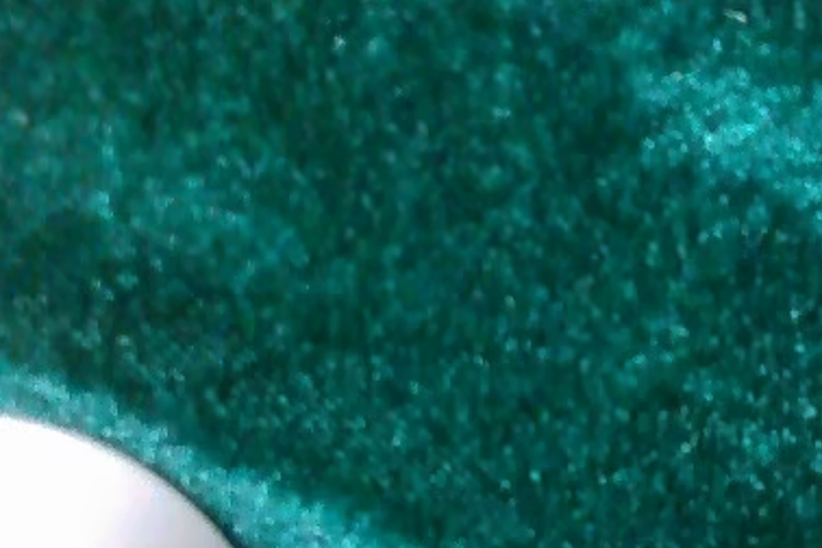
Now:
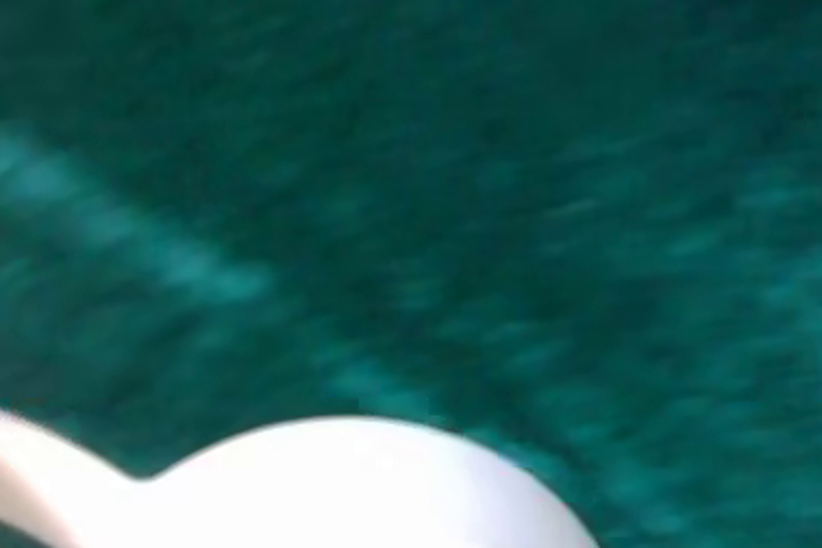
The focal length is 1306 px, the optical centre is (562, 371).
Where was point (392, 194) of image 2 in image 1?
out of view
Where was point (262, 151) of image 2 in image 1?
out of view
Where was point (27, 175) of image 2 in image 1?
out of view
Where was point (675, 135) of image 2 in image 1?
out of view
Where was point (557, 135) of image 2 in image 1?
out of view
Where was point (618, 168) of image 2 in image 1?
out of view
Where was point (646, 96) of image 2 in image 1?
out of view
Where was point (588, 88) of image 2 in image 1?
out of view
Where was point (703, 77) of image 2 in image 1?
out of view
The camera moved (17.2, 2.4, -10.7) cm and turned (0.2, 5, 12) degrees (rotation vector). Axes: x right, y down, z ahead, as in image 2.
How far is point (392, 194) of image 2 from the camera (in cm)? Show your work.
Same point in image 1: out of view, so can't triangulate
Estimated depth ≈ 25.7 cm
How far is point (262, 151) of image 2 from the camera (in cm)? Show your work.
Same point in image 1: out of view, so can't triangulate
Estimated depth ≈ 25.0 cm
